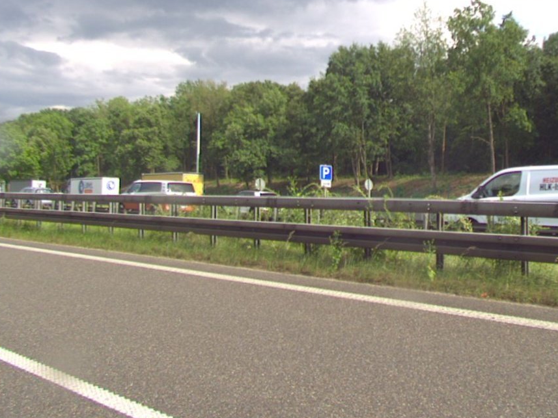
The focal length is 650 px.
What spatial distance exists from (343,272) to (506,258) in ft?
8.66

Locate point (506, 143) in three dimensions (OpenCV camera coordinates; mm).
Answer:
(20759, -5771, 57284)

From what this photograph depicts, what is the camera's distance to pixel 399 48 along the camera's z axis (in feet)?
190

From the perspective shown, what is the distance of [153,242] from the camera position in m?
13.7

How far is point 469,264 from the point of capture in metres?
8.94

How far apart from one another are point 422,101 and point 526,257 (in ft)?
160

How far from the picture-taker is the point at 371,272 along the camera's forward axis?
907 centimetres

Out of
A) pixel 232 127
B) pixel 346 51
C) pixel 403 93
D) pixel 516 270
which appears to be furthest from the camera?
pixel 232 127

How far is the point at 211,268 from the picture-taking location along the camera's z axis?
11.5 m

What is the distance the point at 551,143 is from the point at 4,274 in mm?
61630

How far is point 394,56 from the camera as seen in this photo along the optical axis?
70.0m

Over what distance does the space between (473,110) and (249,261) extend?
41.0 meters

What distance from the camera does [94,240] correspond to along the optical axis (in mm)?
15143

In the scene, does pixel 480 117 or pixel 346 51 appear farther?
pixel 346 51

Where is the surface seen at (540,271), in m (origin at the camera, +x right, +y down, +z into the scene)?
(3.41, 0.80, 8.22)

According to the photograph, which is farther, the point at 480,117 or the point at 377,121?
the point at 377,121

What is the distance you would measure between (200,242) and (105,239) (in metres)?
2.32

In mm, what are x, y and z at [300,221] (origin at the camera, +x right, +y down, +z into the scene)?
(418, 218, 11945)

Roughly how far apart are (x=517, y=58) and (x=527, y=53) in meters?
7.56

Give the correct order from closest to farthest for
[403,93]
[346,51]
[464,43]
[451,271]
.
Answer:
[451,271] < [464,43] < [403,93] < [346,51]

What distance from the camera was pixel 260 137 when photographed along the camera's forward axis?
246 feet

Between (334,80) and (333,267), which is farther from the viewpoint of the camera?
(334,80)

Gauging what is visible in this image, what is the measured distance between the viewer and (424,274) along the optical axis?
857 cm
